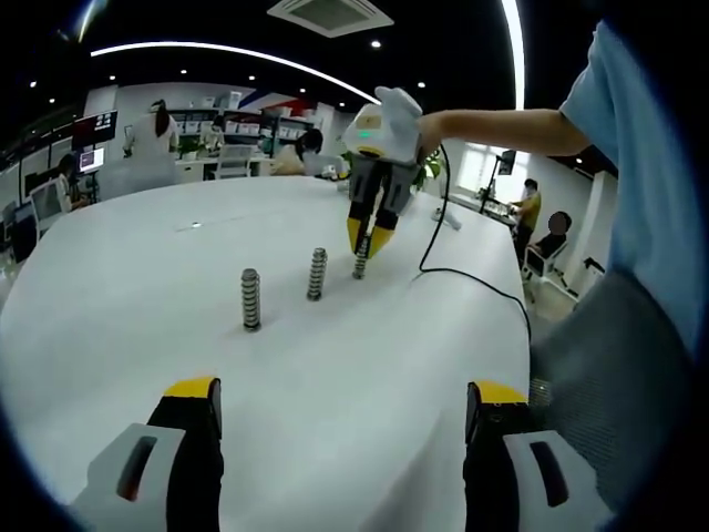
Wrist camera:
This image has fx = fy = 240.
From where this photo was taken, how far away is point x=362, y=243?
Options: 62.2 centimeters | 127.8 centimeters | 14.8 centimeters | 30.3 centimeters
30.3 centimeters
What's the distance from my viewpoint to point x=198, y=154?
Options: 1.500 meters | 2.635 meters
2.635 meters
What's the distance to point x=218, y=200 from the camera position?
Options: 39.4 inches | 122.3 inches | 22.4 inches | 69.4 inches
22.4 inches
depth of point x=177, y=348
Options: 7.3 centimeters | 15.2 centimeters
15.2 centimeters
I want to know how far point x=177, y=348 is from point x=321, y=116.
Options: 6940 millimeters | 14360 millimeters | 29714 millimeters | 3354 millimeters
6940 millimeters
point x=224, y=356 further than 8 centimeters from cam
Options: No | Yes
Yes
